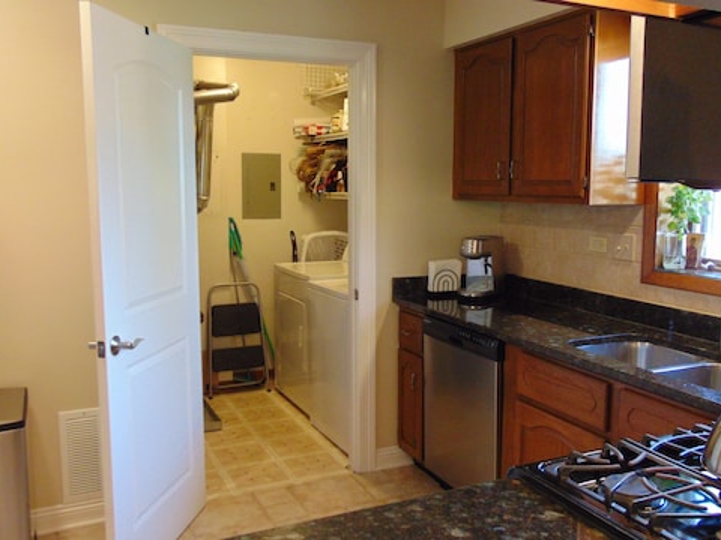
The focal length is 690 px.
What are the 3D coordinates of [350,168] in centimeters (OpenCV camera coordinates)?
(-5, -50, 338)

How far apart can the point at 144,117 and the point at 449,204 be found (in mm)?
1618

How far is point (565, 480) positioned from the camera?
3.98ft

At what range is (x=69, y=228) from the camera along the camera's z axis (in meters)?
2.87

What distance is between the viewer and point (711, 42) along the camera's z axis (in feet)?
2.49

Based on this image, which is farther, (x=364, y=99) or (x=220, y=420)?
(x=220, y=420)

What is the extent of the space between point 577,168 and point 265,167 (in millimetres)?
2862

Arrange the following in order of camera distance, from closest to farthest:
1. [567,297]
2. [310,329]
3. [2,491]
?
[2,491], [567,297], [310,329]

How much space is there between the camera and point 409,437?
3452 mm

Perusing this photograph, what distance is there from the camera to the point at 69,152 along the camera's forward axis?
284cm

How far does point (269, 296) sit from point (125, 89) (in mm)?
2890

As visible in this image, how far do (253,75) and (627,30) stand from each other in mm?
3014

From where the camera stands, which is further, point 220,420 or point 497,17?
point 220,420

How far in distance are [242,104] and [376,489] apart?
2.96 meters

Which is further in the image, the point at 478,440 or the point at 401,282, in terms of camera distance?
the point at 401,282

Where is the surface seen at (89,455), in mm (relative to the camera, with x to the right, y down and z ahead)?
(-1160, 795, 2993)

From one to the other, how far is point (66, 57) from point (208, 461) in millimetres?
2106

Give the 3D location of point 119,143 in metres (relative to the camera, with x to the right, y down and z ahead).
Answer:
(-0.84, -0.44, 2.42)

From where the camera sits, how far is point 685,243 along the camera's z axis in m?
2.69

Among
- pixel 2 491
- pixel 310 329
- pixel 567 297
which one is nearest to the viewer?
pixel 2 491

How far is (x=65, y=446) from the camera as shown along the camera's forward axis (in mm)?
2957

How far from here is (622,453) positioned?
131 centimetres

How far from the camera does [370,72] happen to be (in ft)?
10.8
